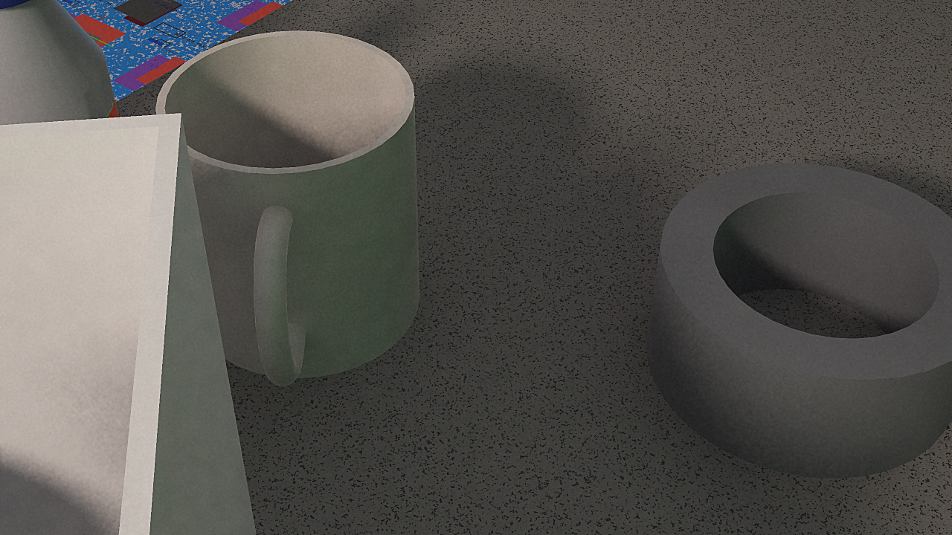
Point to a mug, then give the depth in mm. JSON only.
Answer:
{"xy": [303, 207], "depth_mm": 389}

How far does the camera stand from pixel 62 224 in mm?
271

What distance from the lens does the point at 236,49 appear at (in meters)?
0.437

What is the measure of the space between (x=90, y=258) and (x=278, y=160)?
20.1 centimetres

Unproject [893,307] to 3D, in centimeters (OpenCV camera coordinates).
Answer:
(15.5, 1.5, 45.2)

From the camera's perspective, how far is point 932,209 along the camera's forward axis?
0.440m

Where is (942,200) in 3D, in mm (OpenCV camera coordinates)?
(200, -29, 522)

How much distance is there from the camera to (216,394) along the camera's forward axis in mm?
284

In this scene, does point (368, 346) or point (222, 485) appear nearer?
point (222, 485)

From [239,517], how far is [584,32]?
1.243ft

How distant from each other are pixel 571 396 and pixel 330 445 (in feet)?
0.285

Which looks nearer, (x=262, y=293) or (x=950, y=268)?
(x=262, y=293)

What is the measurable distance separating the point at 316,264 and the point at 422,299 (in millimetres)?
75

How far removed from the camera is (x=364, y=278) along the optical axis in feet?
1.376

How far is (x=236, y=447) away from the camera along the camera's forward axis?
0.324 m

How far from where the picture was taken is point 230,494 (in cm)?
29.7

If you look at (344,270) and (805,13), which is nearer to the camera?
(344,270)

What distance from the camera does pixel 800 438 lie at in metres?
0.397
